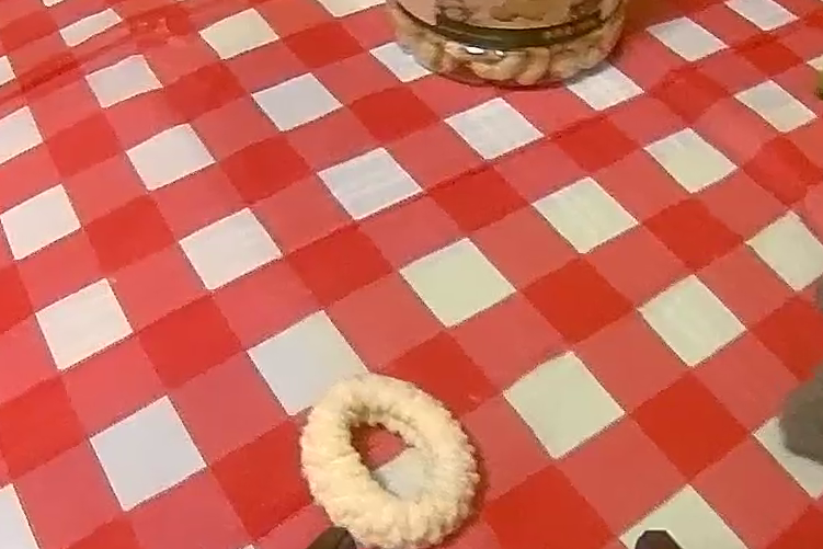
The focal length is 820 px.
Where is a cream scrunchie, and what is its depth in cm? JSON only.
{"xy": [386, 522], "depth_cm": 19.9}
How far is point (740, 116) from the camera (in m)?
0.312
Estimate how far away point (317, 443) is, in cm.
20.8
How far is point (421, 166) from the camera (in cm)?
28.9
